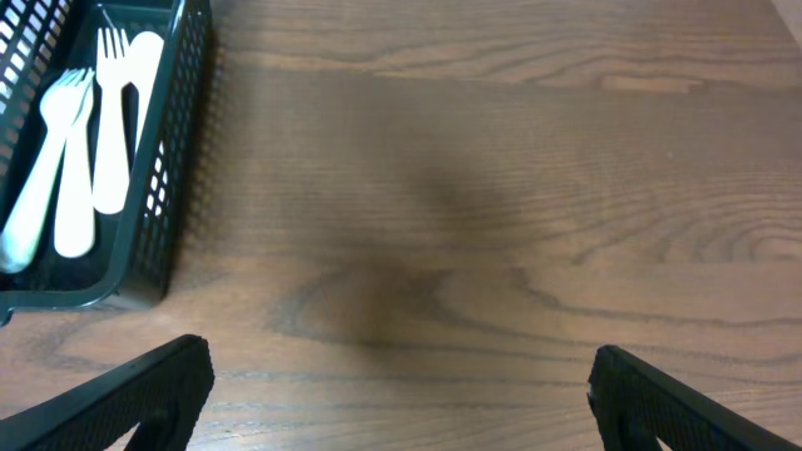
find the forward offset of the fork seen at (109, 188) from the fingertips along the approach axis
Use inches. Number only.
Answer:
7.3
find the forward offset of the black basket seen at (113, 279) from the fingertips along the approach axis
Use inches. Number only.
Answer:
3.1
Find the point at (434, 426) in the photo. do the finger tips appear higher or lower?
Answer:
higher
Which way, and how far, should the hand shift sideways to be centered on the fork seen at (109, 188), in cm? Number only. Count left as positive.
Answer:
19.6
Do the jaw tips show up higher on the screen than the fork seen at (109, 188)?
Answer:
no
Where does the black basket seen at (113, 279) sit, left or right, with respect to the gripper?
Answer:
left
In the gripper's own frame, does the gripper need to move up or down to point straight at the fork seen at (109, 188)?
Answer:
down
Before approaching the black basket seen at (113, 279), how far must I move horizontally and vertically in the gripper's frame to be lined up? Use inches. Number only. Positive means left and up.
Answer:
5.0, -1.0
